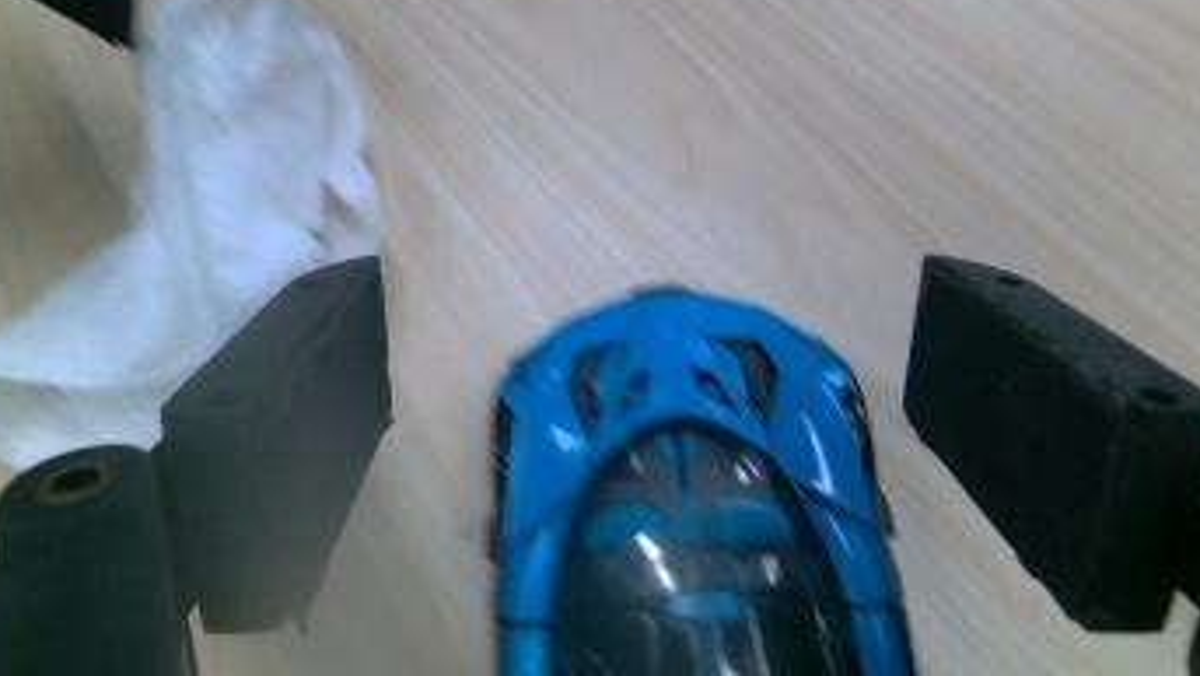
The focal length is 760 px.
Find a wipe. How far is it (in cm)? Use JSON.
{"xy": [257, 190], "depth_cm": 16.1}
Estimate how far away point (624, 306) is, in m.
0.14
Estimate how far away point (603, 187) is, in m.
0.19
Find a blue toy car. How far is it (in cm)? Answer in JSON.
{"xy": [694, 562], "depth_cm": 10.9}
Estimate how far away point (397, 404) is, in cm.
16.4
